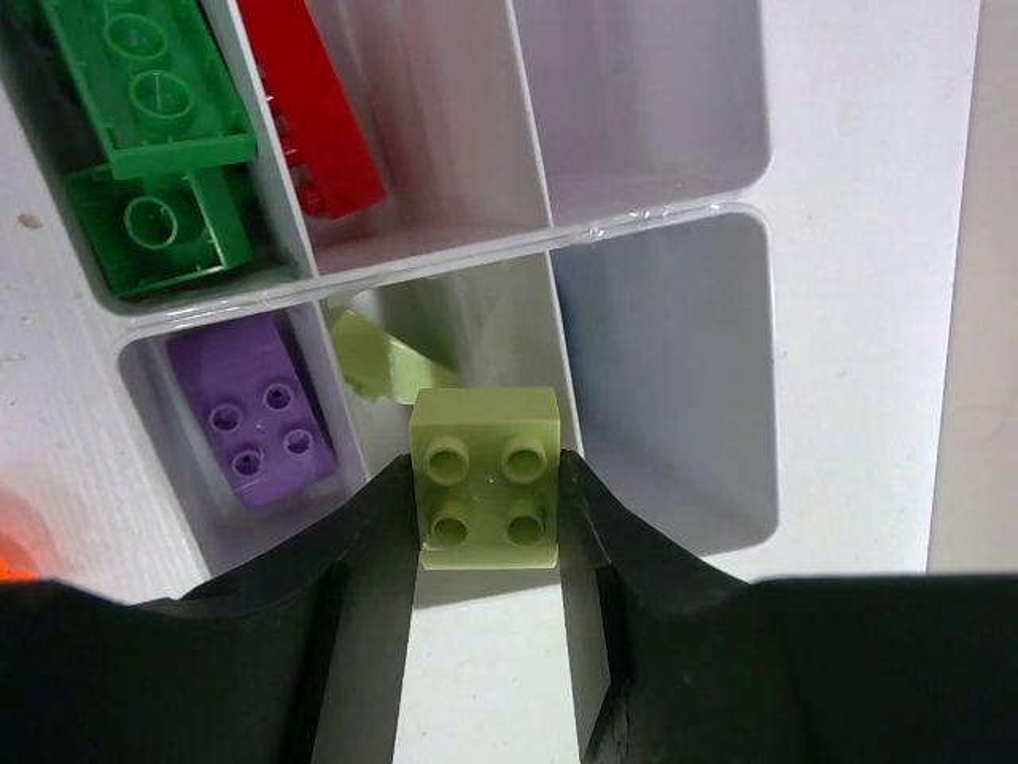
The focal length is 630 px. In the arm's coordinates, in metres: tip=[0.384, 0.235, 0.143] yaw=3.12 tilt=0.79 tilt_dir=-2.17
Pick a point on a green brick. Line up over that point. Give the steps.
Green brick: pixel (482, 441)
Spot straight below the gripper: (490, 467)
Error right in the image ≈ -0.007 m
Error up in the image ≈ 0.012 m
Image right, in the arm's axes = (cos(yaw), sin(yaw)) = (cos(3.12), sin(3.12)) = (-1.000, 0.022)
Image up, in the arm's axes = (-sin(yaw), cos(yaw)) = (-0.022, -1.000)
Move = error right × image right + error up × image up = -0.007 × (-1.000, 0.022) + 0.012 × (-0.022, -1.000) = (0.007, -0.012) m
New position = tip + move = (0.384, 0.235) + (0.007, -0.012) = (0.391, 0.223) m
Distance to move = √(0.007² + (-0.012)²) = 0.014 m
Lined up before the move (within 0.02 m)? 0.014 < 0.02, so yes
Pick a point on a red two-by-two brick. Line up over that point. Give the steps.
Red two-by-two brick: pixel (323, 139)
Spot straight below the gripper: (490, 467)
Error right in the image ≈ -0.015 m
Error up in the image ≈ 0.083 m
Image right, in the arm's axes = (cos(yaw), sin(yaw)) = (cos(3.12), sin(3.12)) = (-1.000, 0.022)
Image up, in the arm's axes = (-sin(yaw), cos(yaw)) = (-0.022, -1.000)
Move = error right × image right + error up × image up = -0.015 × (-1.000, 0.022) + 0.083 × (-0.022, -1.000) = (0.013, -0.083) m
New position = tip + move = (0.384, 0.235) + (0.013, -0.083) = (0.397, 0.152) m
Distance to move = √(0.013² + (-0.083)²) = 0.084 m
Lined up before the move (within 0.02 m)? 0.084 ≥ 0.02, so no
